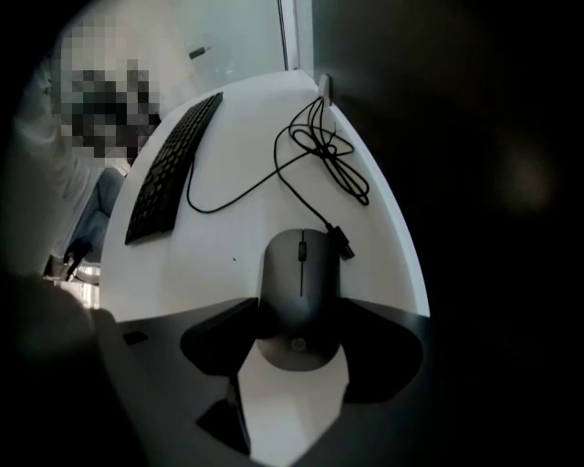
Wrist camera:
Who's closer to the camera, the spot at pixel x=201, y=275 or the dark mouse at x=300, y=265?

The dark mouse at x=300, y=265

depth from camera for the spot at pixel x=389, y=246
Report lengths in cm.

Approximately 12.0 centimeters

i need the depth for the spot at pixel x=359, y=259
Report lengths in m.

Approximately 0.120 meters

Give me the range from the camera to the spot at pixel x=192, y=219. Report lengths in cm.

Approximately 15.0 centimeters

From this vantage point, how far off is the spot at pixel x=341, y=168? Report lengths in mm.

Approximately 149 millimeters

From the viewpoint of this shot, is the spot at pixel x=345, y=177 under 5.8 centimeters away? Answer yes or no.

No

